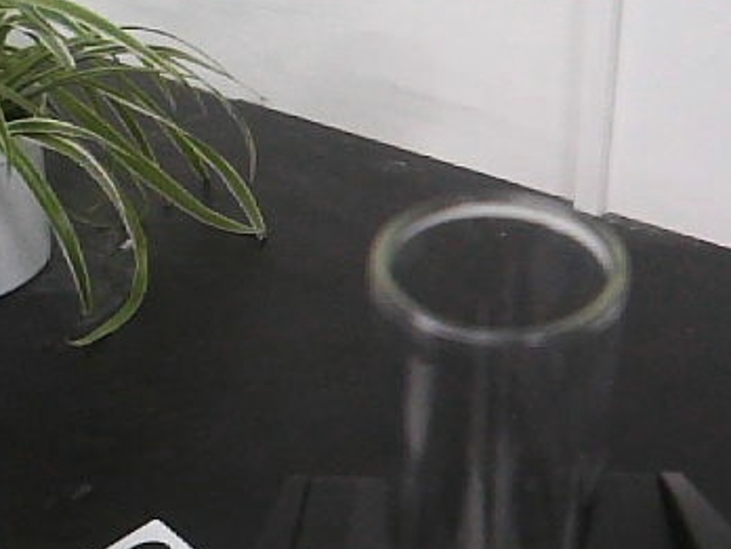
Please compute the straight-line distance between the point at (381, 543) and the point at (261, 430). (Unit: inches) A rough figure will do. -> 23
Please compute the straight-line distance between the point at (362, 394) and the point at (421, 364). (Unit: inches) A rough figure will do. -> 24
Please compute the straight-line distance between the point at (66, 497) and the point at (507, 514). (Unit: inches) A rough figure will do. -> 23
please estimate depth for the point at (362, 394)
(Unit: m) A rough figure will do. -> 0.70
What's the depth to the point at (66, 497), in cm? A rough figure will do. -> 63
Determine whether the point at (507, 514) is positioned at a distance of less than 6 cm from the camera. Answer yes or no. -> No.
